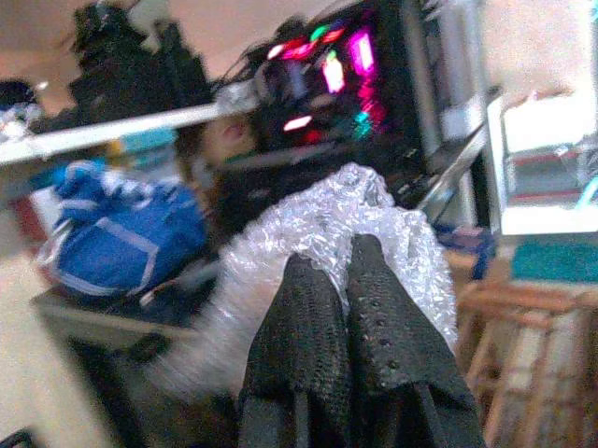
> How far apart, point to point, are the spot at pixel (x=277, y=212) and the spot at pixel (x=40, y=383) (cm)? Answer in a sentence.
As the crow flies, the spot at pixel (x=277, y=212) to the spot at pixel (x=40, y=383) is 94cm.
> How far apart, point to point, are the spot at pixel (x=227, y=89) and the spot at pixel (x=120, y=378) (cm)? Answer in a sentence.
As the crow flies, the spot at pixel (x=227, y=89) to the spot at pixel (x=120, y=378) is 78cm.
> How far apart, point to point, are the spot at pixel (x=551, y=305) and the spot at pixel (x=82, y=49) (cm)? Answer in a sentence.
As the crow flies, the spot at pixel (x=551, y=305) to the spot at pixel (x=82, y=49) is 111cm.
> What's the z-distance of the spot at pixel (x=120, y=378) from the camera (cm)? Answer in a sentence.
The spot at pixel (x=120, y=378) appears at a camera distance of 86cm.
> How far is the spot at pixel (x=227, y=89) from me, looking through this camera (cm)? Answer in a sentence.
From where the picture was taken, the spot at pixel (x=227, y=89) is about 106cm away.
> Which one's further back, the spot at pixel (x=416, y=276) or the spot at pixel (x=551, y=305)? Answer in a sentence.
Of the pair the spot at pixel (x=416, y=276) and the spot at pixel (x=551, y=305), the one farther out is the spot at pixel (x=551, y=305).
